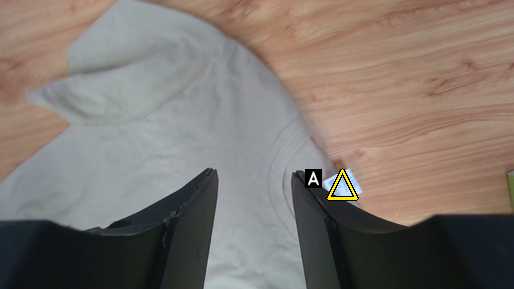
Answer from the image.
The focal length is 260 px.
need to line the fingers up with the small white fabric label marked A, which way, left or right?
right
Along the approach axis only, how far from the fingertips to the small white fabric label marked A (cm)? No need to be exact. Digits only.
7
